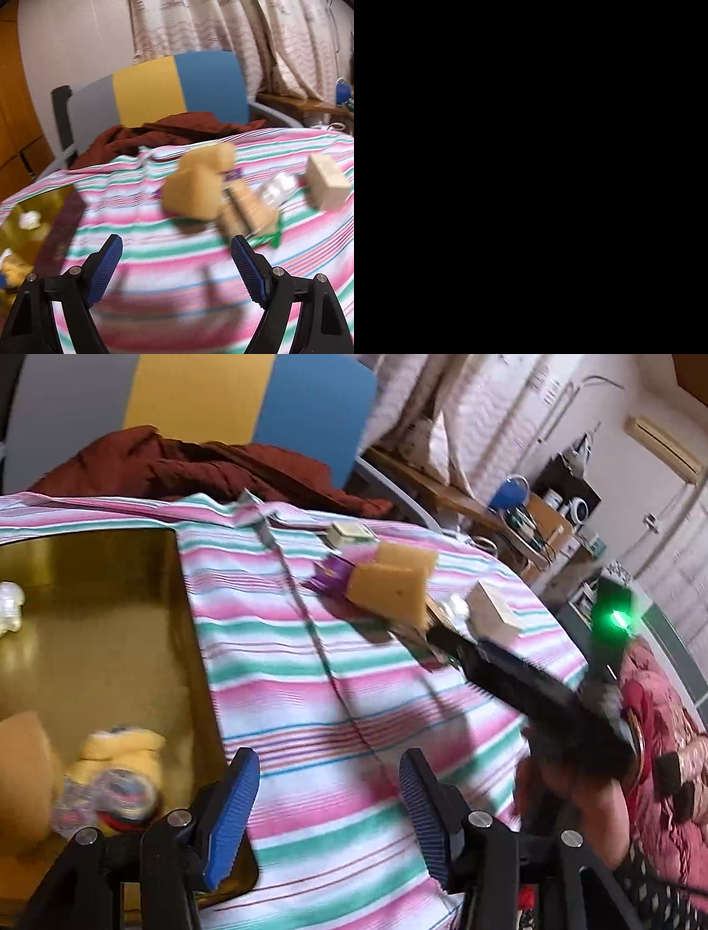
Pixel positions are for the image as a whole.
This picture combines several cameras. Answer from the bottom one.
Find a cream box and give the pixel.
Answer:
(494, 614)

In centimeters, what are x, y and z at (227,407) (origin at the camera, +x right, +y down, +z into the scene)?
(-33.1, -66.3, 69.6)

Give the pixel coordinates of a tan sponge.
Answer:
[8,777]

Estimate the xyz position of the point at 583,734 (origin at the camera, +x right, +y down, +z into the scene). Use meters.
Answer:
(0.132, 0.049, 0.150)

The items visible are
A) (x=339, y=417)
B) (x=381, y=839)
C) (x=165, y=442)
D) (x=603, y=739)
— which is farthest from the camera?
(x=339, y=417)

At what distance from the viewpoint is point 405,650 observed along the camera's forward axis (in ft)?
1.178

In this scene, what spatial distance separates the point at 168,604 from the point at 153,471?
328mm

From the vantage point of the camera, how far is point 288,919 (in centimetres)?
13.5

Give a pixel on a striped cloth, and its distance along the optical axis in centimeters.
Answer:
(336, 722), 24.8 centimeters

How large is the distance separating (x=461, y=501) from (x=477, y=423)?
0.490 metres

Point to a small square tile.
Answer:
(350, 534)

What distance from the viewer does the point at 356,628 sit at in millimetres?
346

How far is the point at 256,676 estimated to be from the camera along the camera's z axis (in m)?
0.240

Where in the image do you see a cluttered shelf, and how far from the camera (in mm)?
[539,512], 1954 mm

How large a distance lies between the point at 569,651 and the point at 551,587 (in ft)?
7.015

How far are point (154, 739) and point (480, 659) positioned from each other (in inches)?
7.16

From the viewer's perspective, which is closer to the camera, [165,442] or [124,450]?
[124,450]

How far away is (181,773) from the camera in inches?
6.81

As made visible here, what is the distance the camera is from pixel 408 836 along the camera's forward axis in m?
0.203

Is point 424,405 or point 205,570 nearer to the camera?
point 205,570

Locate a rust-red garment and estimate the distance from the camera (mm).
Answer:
(208, 470), 459 mm

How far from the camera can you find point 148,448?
44.2cm

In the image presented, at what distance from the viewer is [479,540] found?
3.891 feet
